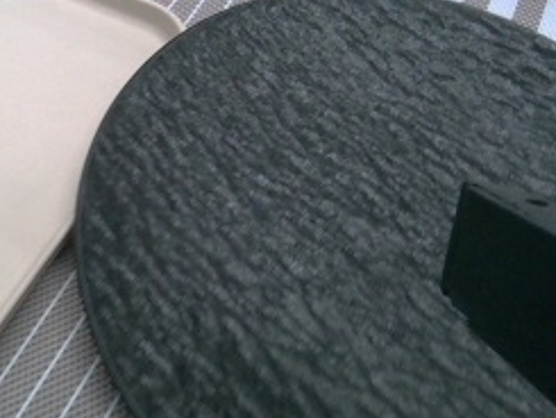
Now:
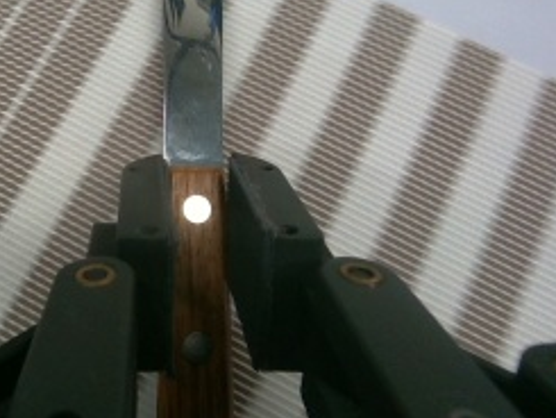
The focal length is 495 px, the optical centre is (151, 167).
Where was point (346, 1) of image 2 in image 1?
out of view
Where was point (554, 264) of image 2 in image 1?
out of view
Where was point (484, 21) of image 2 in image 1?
out of view
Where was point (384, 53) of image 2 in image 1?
out of view
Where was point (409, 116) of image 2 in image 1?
out of view
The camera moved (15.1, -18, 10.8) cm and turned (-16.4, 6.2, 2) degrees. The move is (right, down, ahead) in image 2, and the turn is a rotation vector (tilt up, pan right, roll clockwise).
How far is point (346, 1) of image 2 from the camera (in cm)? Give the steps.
In image 1: out of view, so can't triangulate
Depth ≈ 12.8 cm
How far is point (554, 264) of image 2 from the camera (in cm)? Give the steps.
In image 1: out of view, so can't triangulate
Depth ≈ 11.3 cm
